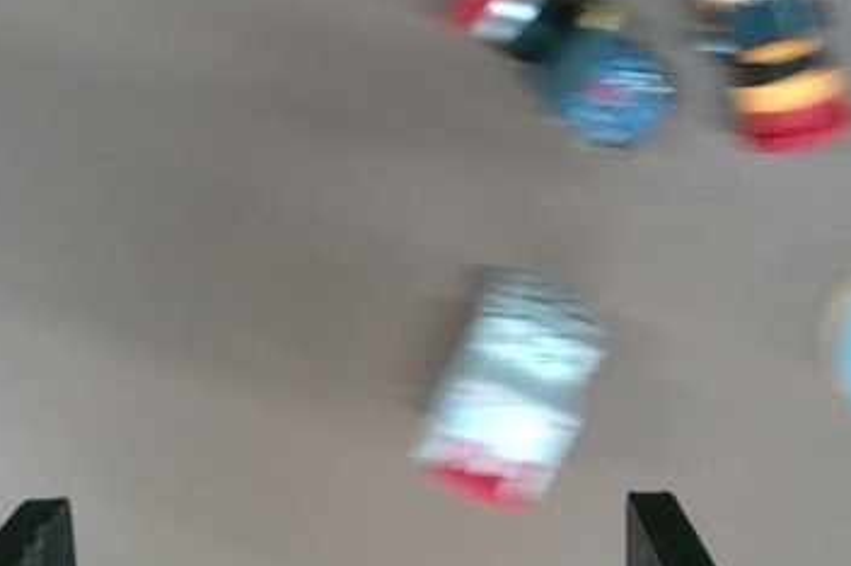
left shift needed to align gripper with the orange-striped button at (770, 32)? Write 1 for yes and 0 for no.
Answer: 0
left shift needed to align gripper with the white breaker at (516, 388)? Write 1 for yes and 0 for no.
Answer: 0
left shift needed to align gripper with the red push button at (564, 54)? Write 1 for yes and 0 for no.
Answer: 0
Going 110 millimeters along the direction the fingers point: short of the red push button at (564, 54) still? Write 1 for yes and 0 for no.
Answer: 1
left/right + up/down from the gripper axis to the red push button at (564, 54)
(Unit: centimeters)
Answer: 6.5 centimeters to the right and 8.1 centimeters up
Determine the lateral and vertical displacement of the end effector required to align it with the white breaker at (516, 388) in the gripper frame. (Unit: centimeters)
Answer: 5.0 centimeters to the right and 3.9 centimeters down
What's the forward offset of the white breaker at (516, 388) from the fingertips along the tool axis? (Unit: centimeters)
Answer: around 17.1 centimeters
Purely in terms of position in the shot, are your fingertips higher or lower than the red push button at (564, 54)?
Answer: lower
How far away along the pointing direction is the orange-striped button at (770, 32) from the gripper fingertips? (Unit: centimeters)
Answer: around 15.5 centimeters
